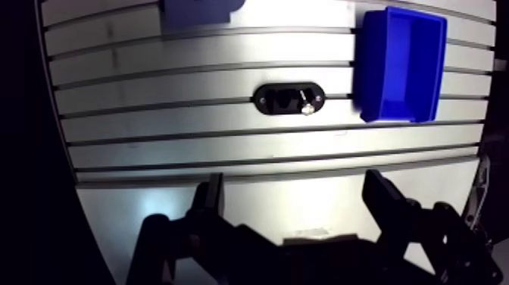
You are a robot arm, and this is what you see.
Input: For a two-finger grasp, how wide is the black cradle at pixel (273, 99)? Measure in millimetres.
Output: around 45 mm
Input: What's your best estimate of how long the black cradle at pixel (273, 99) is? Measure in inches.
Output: around 4.3 in
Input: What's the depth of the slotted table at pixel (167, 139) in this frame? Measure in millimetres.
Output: around 440 mm
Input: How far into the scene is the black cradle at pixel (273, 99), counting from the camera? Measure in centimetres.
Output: around 39.9 cm
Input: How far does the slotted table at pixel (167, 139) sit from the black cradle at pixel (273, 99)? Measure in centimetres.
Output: around 17.3 cm
